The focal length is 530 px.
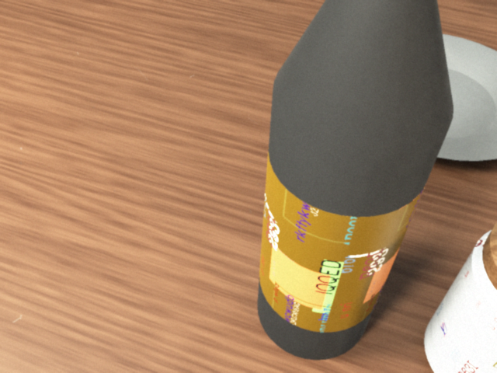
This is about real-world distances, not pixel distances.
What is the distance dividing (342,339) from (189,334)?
0.101 meters

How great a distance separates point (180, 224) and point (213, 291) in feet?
0.211

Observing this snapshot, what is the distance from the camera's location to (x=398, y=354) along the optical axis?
1.131ft

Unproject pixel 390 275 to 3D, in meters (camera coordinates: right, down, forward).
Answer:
(0.103, 0.064, 0.384)

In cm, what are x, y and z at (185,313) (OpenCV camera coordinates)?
(-4.2, 8.6, 36.0)

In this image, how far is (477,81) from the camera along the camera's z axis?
0.528 metres

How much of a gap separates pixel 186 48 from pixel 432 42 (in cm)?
40.6

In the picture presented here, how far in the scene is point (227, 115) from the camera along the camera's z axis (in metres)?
0.493

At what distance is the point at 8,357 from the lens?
337mm

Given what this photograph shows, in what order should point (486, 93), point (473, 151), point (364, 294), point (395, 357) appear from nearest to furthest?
point (364, 294)
point (395, 357)
point (473, 151)
point (486, 93)

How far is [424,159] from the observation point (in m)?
0.211

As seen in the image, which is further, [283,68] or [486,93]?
[486,93]

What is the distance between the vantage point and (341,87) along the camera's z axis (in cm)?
19.3

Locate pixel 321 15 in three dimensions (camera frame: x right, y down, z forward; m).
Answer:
(0.027, -0.063, 0.197)

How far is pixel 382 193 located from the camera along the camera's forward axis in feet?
0.713

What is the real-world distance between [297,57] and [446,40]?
1.335ft

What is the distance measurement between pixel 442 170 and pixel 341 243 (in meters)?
0.247

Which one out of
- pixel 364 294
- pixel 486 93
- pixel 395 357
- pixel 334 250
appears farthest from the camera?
pixel 486 93

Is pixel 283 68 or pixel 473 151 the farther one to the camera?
pixel 473 151

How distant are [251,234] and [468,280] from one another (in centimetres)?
17.0

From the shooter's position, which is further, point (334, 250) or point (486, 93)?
point (486, 93)

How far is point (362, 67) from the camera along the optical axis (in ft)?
0.614

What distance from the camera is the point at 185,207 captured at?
42.1 cm
